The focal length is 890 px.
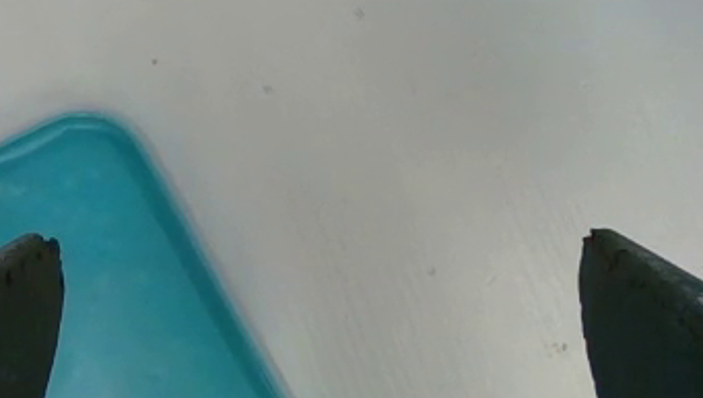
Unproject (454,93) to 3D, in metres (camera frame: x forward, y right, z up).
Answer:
(0.322, 0.037, 0.038)

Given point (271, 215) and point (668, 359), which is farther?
point (271, 215)

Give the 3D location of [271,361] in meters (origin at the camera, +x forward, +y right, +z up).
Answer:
(0.313, -0.028, -0.056)

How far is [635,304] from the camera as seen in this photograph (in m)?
0.122

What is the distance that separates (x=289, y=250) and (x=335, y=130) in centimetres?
4.5

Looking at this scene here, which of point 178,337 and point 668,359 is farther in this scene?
point 178,337

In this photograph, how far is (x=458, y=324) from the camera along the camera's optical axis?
318mm

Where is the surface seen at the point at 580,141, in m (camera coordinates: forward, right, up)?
(0.324, 0.083, 0.021)

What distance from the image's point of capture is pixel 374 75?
321 mm

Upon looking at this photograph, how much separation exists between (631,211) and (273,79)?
13.8 centimetres

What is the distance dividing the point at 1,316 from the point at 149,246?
0.193 meters

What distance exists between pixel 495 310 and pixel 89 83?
0.542ft

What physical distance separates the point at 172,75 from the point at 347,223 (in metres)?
0.082

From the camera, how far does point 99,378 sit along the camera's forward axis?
308 millimetres

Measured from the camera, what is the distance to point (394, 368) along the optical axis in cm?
31.6

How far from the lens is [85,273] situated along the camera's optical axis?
1.015ft

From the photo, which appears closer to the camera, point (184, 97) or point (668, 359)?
point (668, 359)

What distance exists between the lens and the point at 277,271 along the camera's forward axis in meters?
0.315

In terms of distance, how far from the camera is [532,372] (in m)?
0.319

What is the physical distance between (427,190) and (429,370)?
2.47 inches

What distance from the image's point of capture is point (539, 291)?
1.053 ft
